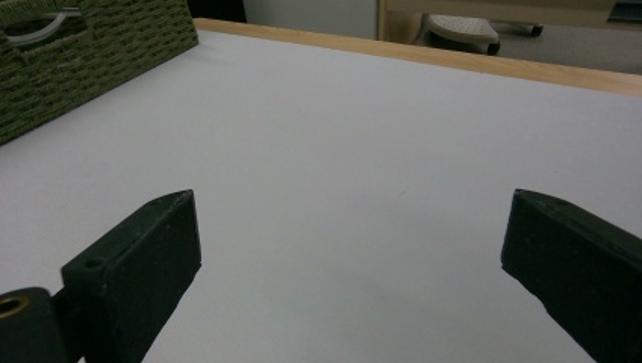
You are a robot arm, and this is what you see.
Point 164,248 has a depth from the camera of 0.075 m.
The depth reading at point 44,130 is 0.379 m.
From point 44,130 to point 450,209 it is 0.444 m.
